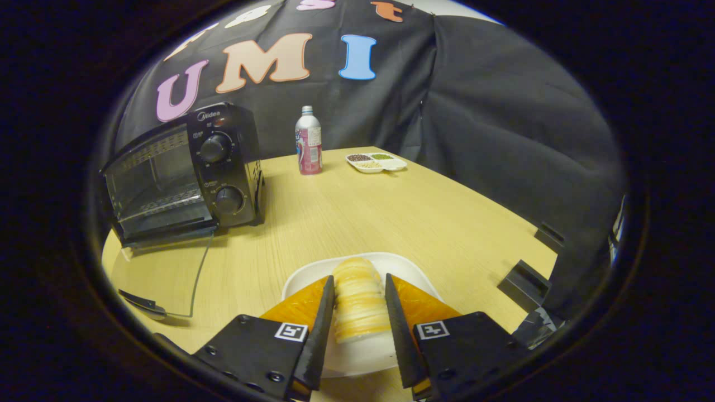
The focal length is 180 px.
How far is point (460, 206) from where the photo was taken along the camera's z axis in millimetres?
332

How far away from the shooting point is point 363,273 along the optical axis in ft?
0.472

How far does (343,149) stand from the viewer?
2.395 ft

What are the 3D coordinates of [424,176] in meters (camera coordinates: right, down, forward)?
(0.167, -0.099, 0.465)

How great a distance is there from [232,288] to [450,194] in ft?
1.437

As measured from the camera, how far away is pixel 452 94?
59.7 centimetres

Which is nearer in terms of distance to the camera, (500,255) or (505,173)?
(500,255)

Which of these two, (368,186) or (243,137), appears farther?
(368,186)

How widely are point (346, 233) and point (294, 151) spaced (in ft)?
1.920

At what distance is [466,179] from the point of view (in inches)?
28.32

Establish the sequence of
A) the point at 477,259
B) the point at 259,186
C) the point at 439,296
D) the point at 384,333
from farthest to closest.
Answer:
the point at 259,186 → the point at 477,259 → the point at 439,296 → the point at 384,333

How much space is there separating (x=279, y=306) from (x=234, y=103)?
2.437 feet

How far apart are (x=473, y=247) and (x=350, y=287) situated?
0.648 ft

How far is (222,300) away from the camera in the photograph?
125 mm

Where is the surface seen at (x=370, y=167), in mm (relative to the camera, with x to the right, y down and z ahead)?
(23, -125, 474)

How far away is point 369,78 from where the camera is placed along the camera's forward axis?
592 millimetres

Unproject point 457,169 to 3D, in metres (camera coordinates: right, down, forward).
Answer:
(0.439, -0.205, 0.746)

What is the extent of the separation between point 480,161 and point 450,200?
0.461m

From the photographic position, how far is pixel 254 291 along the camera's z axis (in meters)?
0.150

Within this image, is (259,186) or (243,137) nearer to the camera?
(243,137)

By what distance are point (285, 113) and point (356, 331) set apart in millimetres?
738

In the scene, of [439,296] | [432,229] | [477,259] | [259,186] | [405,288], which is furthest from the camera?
[259,186]

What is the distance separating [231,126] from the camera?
14.6cm
